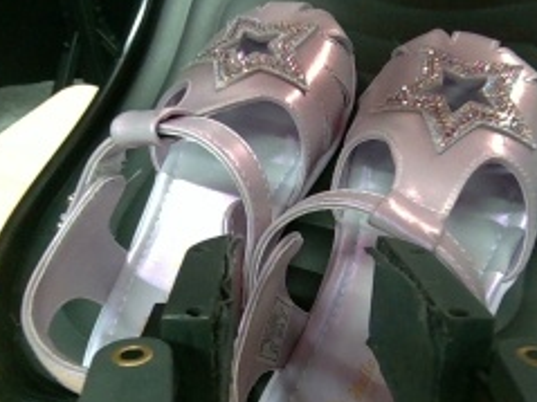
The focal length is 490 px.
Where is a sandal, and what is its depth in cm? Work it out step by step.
Pixel: (237, 115)
Edges: (23, 321), (350, 46)
Apparent size = √((350 - 23)² + (321 - 46)²) = 427 px
True size ≈ 15.7 cm
Depth = focal length · true size / apparent size = 490 · 15.7 / 427 = 18.0 cm
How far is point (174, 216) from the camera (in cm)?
18.9
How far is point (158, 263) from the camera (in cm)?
18.4
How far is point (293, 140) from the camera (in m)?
0.189
